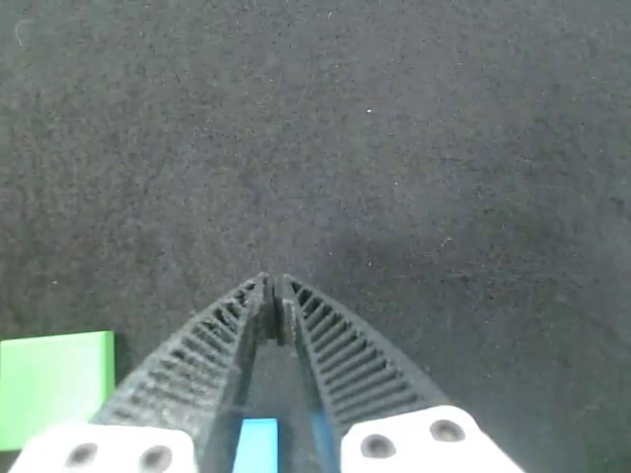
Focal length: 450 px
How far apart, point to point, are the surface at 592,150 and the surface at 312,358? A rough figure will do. 15 cm.
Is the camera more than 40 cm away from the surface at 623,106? No.
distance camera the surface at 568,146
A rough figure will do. 18 cm.
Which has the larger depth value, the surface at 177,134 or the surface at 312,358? The surface at 177,134.
